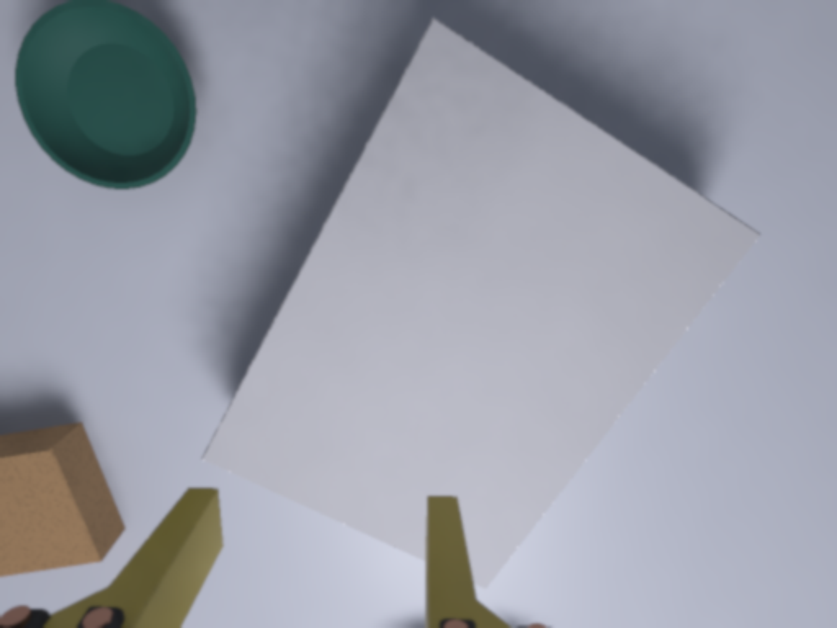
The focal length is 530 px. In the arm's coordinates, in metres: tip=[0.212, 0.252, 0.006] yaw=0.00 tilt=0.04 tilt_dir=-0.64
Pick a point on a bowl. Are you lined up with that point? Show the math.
Bowl: at (105, 94)
Where the gripper would land: (358, 366)
Gap right in the image ~ -0.121 m
Gap up in the image ~ 0.115 m
Image right, in the arm's axes = (cos(yaw), sin(yaw)) = (cos(0.00), sin(0.00)) = (1.000, 0.000)
Image up, in the arm's axes = (-sin(yaw), cos(yaw)) = (0.000, 1.000)
Move = gap right * image right + gap up * image up = -0.121 * (1.000, 0.000) + 0.115 * (0.000, 1.000) = (-0.121, 0.115) m
New position = tip + move = (0.212, 0.252) + (-0.121, 0.115) = (0.091, 0.367) m
Length of the move = sqrt((-0.121)**2 + 0.115**2) = 0.167 m
Lined up (within 0.02 m)? 0.167 >= 0.02, so no
